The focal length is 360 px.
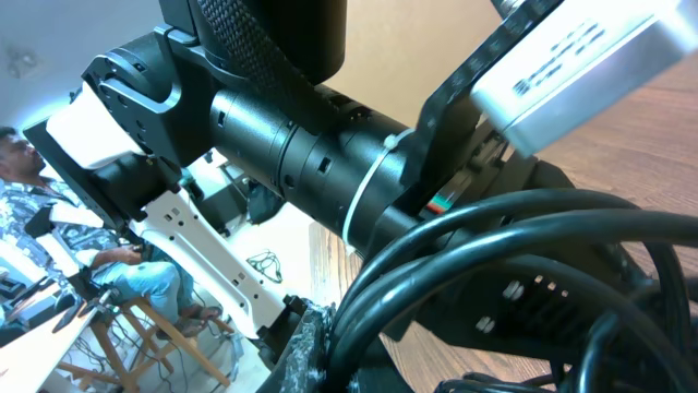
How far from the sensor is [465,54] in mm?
924

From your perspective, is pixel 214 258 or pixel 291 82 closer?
pixel 291 82

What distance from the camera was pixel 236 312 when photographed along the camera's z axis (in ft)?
1.35

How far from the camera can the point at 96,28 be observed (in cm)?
272.1

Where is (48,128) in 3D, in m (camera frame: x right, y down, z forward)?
(-0.262, -0.058, 0.309)

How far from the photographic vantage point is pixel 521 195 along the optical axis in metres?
0.10

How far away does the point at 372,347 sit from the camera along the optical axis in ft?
0.23

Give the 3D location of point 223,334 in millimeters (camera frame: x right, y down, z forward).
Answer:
(-746, 848, 2139)

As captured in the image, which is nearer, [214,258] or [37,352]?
[214,258]

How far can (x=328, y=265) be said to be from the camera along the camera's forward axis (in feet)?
2.57

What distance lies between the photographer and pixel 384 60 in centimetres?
90.6

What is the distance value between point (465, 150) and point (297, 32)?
0.07m

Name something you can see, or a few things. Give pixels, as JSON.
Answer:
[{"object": "seated person", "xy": [33, 197]}]

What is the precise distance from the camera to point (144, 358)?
1998mm

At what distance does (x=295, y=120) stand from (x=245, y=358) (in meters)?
2.16

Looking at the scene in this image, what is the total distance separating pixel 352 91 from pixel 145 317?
5.329ft

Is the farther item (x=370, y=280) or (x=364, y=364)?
(x=370, y=280)

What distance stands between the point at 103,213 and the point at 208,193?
11.970 ft
